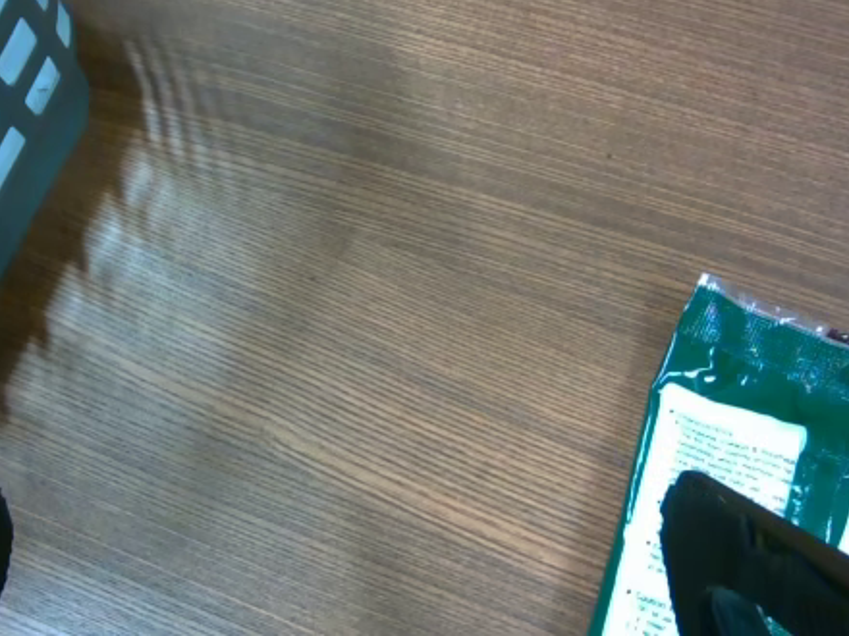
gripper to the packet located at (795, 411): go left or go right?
right

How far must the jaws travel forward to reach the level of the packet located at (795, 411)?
4.7 in

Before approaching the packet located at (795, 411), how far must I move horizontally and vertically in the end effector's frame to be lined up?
right 6.8 in / down 2.8 in

